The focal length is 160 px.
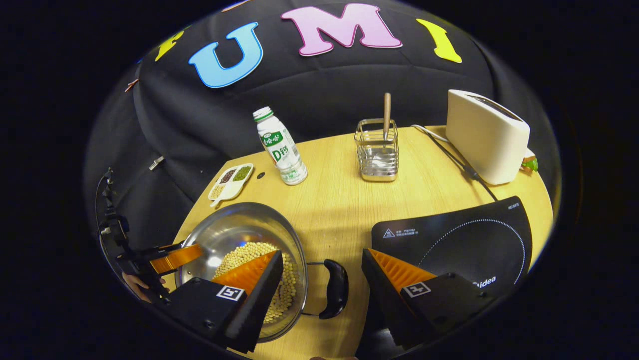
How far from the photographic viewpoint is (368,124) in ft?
1.085

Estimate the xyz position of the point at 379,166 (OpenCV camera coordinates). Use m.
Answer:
(0.108, -0.035, 0.274)

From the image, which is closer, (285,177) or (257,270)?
(257,270)

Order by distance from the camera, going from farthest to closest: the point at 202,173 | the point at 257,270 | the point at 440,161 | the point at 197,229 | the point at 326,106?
the point at 202,173
the point at 326,106
the point at 440,161
the point at 197,229
the point at 257,270

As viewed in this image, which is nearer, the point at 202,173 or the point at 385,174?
the point at 385,174

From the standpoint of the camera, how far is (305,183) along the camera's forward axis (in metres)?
0.361

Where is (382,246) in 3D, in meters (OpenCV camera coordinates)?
(0.071, 0.081, 0.160)

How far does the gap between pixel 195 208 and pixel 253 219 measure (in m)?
0.385

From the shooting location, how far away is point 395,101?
47.9 cm

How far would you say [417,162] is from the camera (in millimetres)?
308

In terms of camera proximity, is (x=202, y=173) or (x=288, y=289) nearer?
(x=288, y=289)

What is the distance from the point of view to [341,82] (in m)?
0.452

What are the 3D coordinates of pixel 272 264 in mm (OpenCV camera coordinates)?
(-41, 77, 116)

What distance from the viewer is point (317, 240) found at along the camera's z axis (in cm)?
24.5

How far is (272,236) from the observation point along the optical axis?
233mm

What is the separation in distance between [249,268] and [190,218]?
0.495m

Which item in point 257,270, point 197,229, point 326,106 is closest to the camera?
point 257,270

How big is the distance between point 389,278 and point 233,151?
0.746 m

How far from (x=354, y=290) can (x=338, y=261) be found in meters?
0.057

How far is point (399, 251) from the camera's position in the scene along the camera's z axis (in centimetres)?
14.8

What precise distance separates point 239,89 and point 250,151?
1.026ft

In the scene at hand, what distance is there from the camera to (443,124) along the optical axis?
0.507 metres

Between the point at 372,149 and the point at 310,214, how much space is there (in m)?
0.171
